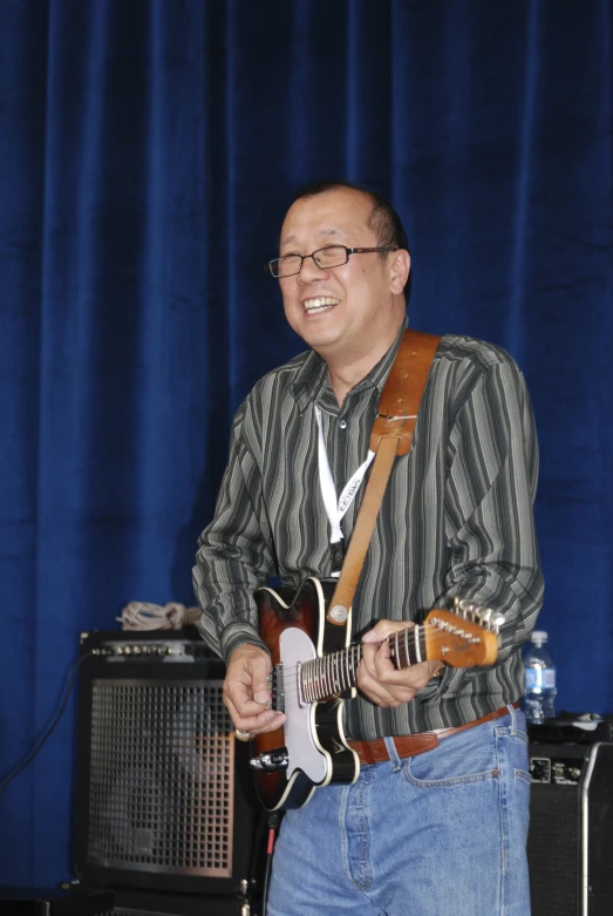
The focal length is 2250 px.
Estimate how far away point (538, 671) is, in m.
6.336
